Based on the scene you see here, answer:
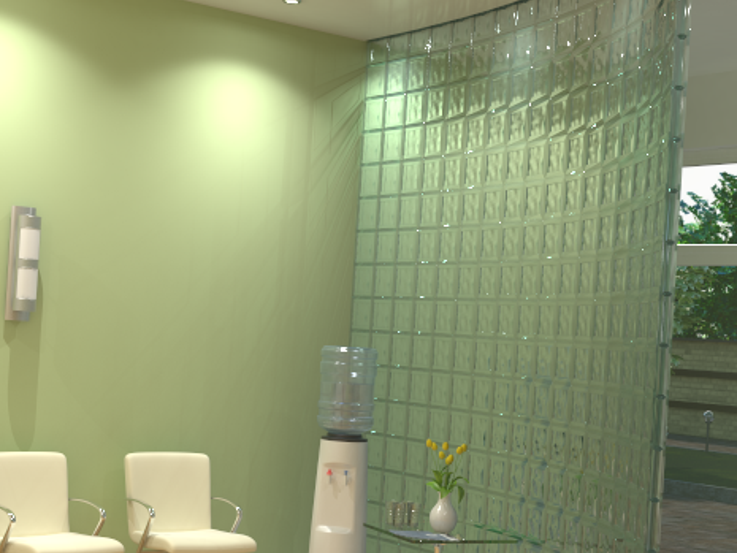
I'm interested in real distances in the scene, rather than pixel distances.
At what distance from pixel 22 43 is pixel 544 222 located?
2.79m

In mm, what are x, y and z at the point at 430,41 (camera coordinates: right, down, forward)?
(350, -1333, 8071)

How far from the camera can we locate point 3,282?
7.08 m

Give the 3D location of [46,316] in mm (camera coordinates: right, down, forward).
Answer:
(-1666, 206, 7230)

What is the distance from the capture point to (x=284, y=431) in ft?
26.9

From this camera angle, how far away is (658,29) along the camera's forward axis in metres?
5.86

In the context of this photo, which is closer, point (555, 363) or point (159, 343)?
point (555, 363)

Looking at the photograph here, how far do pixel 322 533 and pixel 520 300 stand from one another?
159cm

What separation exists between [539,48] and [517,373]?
164 cm

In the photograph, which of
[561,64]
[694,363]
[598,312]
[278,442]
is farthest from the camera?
[694,363]

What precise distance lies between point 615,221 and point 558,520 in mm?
1460

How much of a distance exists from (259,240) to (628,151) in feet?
8.57

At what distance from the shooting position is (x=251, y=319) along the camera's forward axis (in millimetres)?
8038

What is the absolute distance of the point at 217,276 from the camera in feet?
25.9

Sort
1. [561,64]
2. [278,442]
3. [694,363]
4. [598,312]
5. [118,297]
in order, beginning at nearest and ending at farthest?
[598,312] → [561,64] → [118,297] → [278,442] → [694,363]

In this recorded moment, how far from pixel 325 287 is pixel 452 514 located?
1920mm

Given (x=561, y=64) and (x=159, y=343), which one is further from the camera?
(x=159, y=343)

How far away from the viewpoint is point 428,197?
7.97 meters

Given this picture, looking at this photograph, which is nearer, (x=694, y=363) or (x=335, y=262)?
(x=335, y=262)

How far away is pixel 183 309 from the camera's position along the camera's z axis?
7.75m

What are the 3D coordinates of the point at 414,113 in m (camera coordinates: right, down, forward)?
(0.26, -0.94, 8.15)

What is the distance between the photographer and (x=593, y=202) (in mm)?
6530

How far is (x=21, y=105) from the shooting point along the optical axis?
23.4ft
